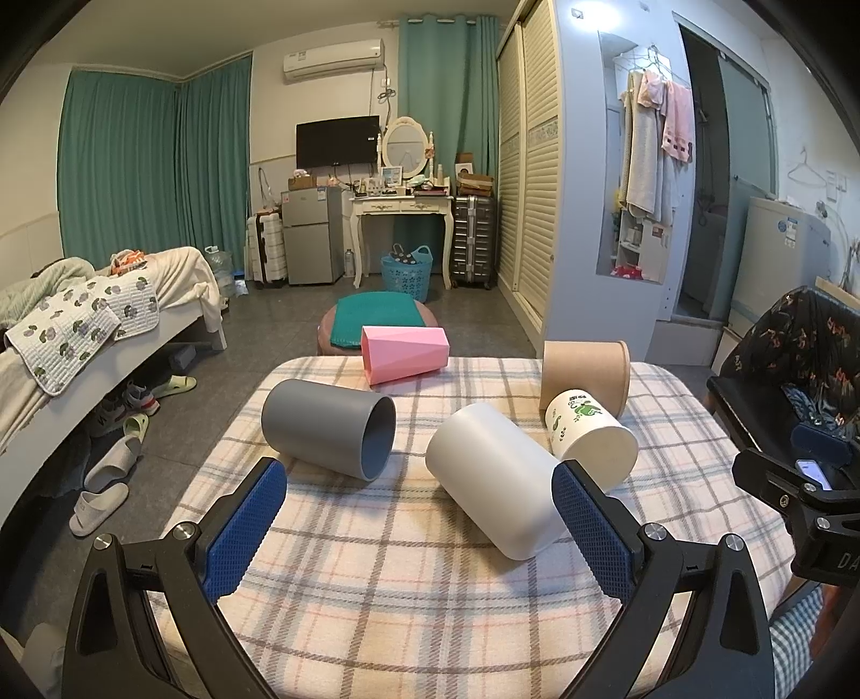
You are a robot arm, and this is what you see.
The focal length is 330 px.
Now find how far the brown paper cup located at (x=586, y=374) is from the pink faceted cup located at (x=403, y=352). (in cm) 19.9 cm.
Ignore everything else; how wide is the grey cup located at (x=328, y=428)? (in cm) 6.6 cm.
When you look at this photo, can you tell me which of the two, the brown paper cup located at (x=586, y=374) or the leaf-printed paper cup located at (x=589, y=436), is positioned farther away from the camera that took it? The brown paper cup.
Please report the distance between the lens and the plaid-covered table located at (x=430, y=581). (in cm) 18.5 cm.
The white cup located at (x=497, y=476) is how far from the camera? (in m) 0.189 m.
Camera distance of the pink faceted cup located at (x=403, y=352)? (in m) 0.374 m.
